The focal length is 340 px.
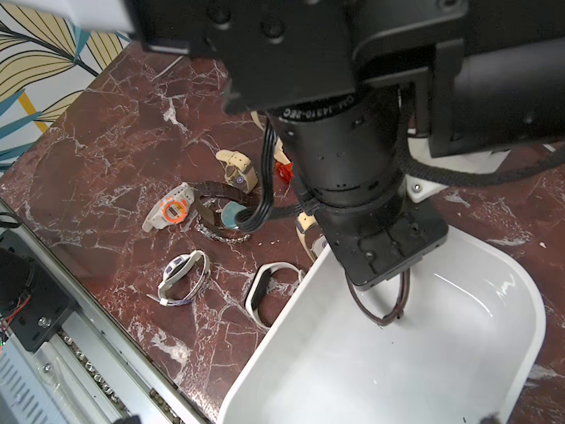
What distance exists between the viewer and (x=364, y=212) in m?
0.180

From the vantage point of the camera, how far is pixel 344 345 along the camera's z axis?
1.001ft

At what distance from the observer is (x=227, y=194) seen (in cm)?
37.4

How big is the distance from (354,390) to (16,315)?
1.381ft

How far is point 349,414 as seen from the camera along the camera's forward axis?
0.278 meters

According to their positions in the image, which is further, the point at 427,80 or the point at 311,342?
the point at 311,342

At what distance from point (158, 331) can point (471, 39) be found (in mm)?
378

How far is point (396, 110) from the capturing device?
141mm

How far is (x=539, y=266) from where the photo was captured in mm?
291

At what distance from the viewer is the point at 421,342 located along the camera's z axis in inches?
11.29

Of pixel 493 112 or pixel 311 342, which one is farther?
pixel 311 342

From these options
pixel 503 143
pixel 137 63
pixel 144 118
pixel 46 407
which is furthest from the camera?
pixel 137 63

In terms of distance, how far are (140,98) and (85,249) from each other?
25.6 cm

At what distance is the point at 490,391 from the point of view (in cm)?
25.2

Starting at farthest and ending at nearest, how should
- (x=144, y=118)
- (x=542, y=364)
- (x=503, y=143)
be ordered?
(x=144, y=118) → (x=542, y=364) → (x=503, y=143)

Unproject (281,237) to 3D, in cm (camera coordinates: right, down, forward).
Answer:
(0.1, 2.8, 38.9)

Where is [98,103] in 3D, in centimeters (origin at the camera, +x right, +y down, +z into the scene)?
(-31.8, -17.3, 63.0)

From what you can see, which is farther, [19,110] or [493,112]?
[19,110]

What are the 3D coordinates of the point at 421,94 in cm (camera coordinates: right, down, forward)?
(4.8, -3.7, 11.8)

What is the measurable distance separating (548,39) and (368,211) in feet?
0.326

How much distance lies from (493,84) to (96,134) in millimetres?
609

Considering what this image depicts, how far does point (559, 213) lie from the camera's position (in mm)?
306

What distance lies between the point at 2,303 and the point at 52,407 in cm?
14.6
